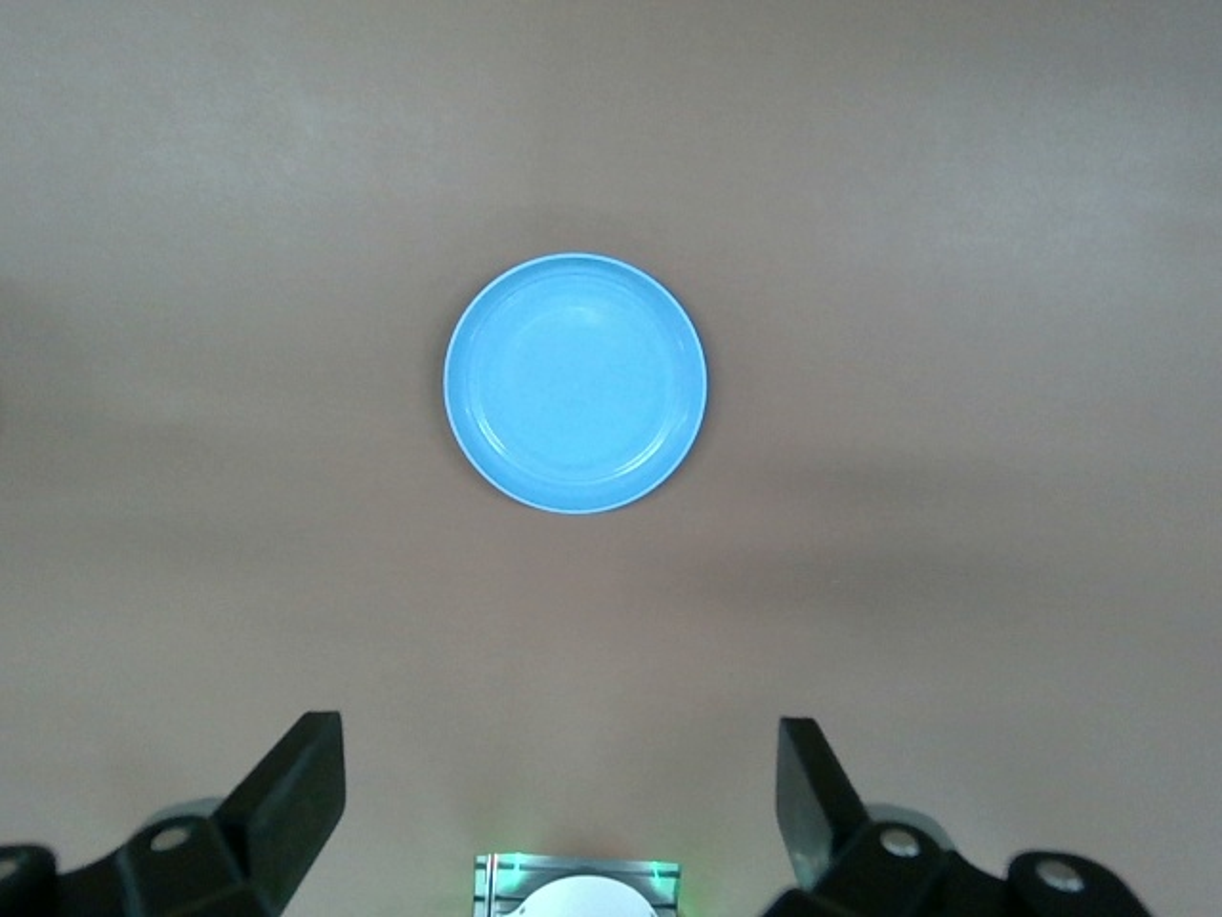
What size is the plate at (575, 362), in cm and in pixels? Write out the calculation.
Physical span: about 20.0 cm
Opposite edges: (443, 383), (705, 383)
Span in pixels = 705 - 443 = 262 px
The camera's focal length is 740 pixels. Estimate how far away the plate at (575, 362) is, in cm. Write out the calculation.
Depth = focal length * physical span / span in pixels = 740 * 20.0 / 262 = 56.5 cm
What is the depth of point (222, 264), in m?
0.552
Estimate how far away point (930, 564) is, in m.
0.630
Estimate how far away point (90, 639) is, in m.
0.626
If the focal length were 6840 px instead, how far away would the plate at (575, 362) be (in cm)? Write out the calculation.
Depth = focal length * physical span / span in pixels = 6840 * 20.0 / 262 = 522.1 cm
